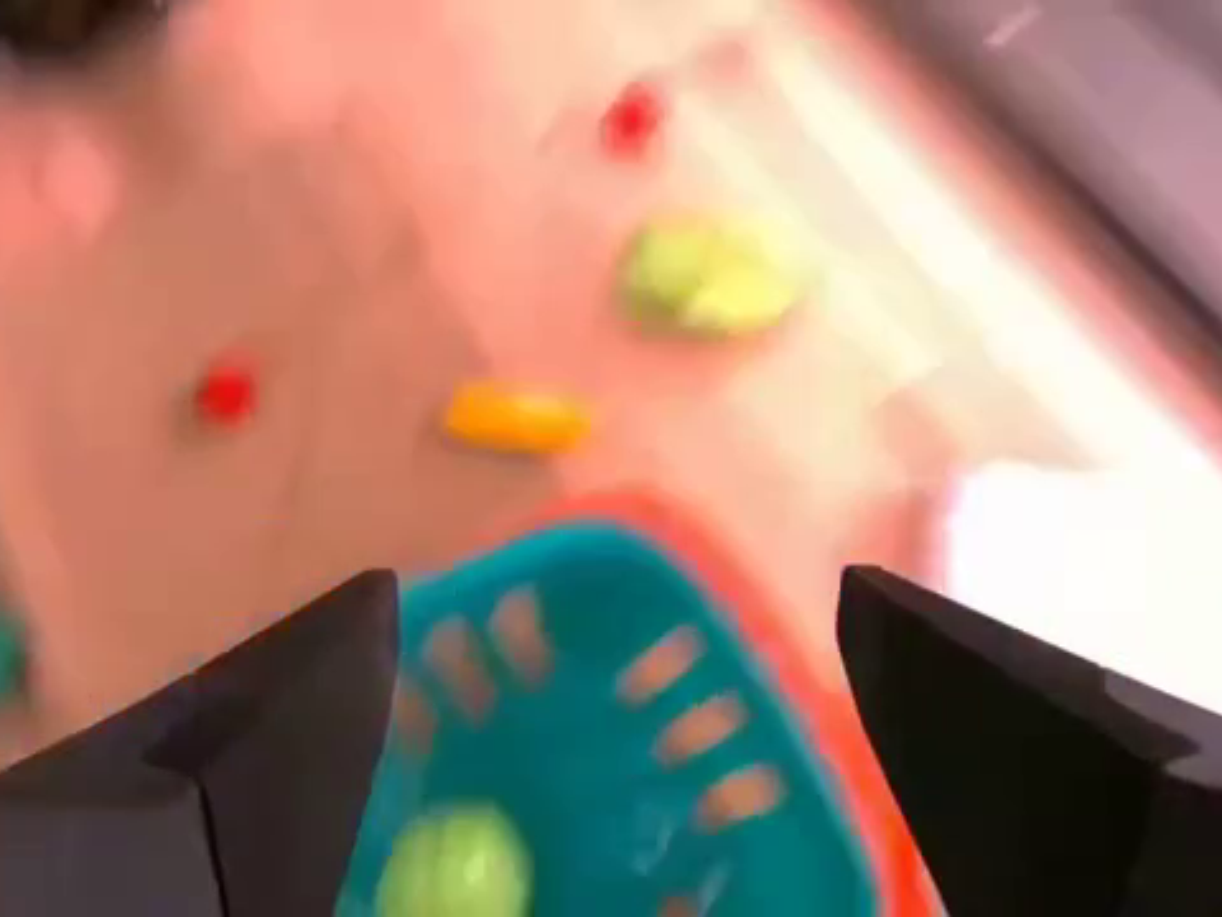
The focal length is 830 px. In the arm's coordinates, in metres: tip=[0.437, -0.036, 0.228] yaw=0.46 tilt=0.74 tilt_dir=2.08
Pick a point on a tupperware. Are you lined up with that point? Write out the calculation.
Tupperware: at (586, 689)
Where the gripper would land if lowered vertically: (606, 727)
Offset right in the image ≈ -0.007 m
Offset up in the image ≈ 0.015 m
Image right, in the arm's axes = (cos(yaw), sin(yaw)) = (cos(0.46), sin(0.46)) = (0.896, 0.444)
Image up, in the arm's axes = (-sin(yaw), cos(yaw)) = (-0.444, 0.896)
Move = offset right × image right + offset up × image up = -0.007 × (0.896, 0.444) + 0.015 × (-0.444, 0.896) = (-0.013, 0.010) m
Target = tip + move = (0.437, -0.036) + (-0.013, 0.010) = (0.424, -0.026) m
Distance to move = √((-0.013)² + 0.010²) = 0.016 m
Lined up (within 0.02 m)? 0.016 < 0.02, so yes
